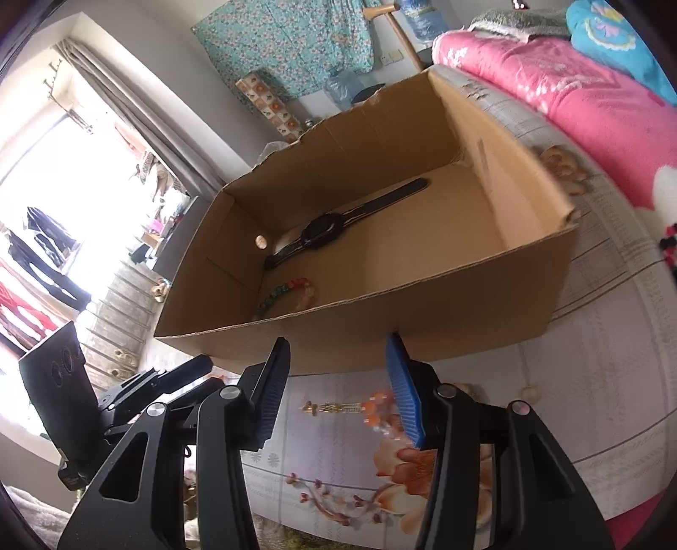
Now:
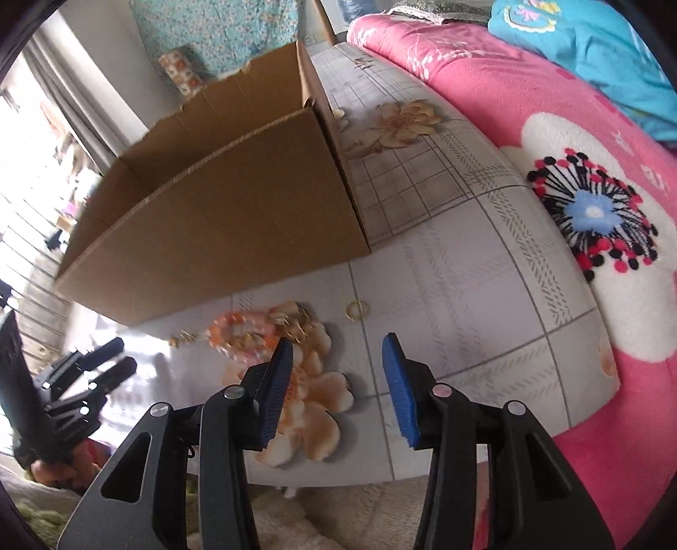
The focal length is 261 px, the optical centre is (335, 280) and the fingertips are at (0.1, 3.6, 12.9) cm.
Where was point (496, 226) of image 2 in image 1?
[647, 311]
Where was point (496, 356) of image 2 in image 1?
[631, 437]
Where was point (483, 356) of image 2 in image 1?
[623, 437]
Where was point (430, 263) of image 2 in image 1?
[595, 349]
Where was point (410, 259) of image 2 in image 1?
[579, 345]
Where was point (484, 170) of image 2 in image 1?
[635, 243]
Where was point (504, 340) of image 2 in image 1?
[639, 423]
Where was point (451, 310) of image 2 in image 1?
[607, 396]
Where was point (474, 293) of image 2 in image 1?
[626, 380]
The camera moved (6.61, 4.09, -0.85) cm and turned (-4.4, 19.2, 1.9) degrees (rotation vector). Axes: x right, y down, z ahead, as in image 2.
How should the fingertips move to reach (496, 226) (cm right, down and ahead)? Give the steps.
In image 1: (647, 311)
Lens distortion: too large to triangulate
Depth by eye ≈ 14.4 cm
Right of the camera ≈ 10.5 cm
Down from the camera ≈ -3.5 cm
Offset = (right, down, depth) − fingertips = (10.5, -3.5, 14.4) − (0.1, 3.6, 12.9) = (10.4, -7.1, 1.5) cm
Between the fingers? no
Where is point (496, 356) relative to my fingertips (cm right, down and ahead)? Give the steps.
In image 1: (631, 437)
Lens distortion: too large to triangulate
Depth by eye ≈ 12.0 cm
Right of the camera ≈ 8.9 cm
Down from the camera ≈ 4.2 cm
Offset = (right, down, depth) − fingertips = (8.9, 4.2, 12.0) − (0.1, 3.6, 12.9) = (8.8, 0.6, -0.9) cm
Between the fingers? no
